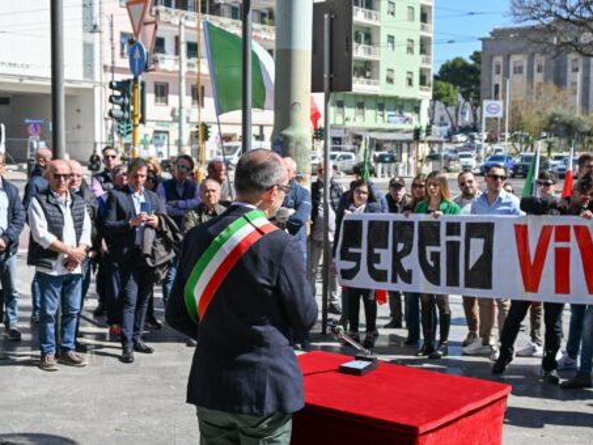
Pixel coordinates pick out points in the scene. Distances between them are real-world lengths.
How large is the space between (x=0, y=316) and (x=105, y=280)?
1.51m

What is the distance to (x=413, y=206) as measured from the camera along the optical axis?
929 centimetres

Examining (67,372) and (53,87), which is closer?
(67,372)

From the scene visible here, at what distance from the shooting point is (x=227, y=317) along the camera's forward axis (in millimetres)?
3661

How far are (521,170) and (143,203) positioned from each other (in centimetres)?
4915

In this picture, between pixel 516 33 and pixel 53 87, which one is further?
pixel 516 33

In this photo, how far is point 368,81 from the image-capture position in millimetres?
73068

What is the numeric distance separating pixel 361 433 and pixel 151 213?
17.6 feet

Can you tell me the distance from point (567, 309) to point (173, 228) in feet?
18.2

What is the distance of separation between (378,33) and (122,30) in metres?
23.8

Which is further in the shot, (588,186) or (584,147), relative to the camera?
(584,147)

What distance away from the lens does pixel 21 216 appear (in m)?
9.11

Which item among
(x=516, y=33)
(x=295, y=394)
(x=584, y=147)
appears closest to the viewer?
(x=295, y=394)

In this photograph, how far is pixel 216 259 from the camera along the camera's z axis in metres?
3.69

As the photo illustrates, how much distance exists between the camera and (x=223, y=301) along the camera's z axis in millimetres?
3691

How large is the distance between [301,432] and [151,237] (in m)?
4.97

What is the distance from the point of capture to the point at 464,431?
3.98 metres

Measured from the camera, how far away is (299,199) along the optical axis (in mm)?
9061

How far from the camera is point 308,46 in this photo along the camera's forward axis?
982 cm

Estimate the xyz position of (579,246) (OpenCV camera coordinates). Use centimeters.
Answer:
(250, 21, 784)

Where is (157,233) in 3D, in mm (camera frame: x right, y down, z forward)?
(-1369, 110, 8916)

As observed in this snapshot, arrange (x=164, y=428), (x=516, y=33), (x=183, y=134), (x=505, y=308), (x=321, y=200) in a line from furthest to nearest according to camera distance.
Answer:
(x=183, y=134)
(x=516, y=33)
(x=321, y=200)
(x=505, y=308)
(x=164, y=428)

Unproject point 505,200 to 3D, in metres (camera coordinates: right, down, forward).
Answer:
(2.02, -0.21, 8.59)
